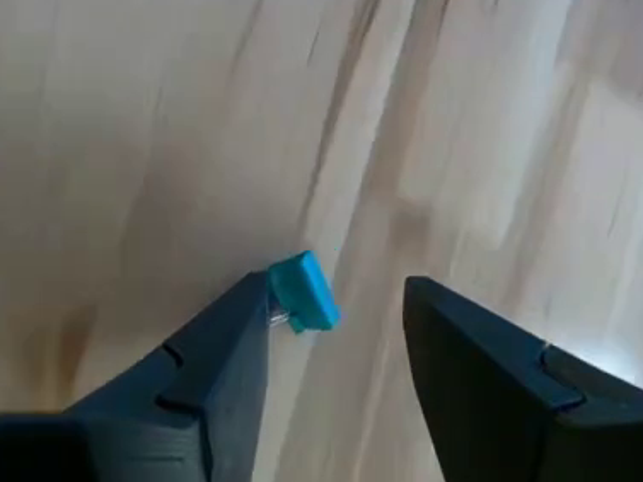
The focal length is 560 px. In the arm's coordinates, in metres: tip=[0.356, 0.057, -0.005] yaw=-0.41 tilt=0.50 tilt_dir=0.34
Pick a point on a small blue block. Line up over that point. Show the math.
Small blue block: pixel (302, 293)
Where the gripper would land: (339, 295)
Offset right in the picture ≈ -0.008 m
Offset up in the picture ≈ 0.001 m
Picture right, in the arm's axes = (cos(yaw), sin(yaw)) = (cos(-0.41), sin(-0.41)) = (0.917, -0.399)
Picture up, in the arm's axes = (-sin(yaw), cos(yaw)) = (0.399, 0.917)
Move = offset right * picture right + offset up * picture up = -0.008 * (0.917, -0.399) + 0.001 * (0.399, 0.917) = (-0.007, 0.004) m
Target = tip + move = (0.356, 0.057) + (-0.007, 0.004) = (0.349, 0.061) m
Length of the move = sqrt((-0.007)^2 + 0.004^2) = 0.008 m
Lined up to begin with (within 0.02 m)? 0.008 < 0.02, so yes
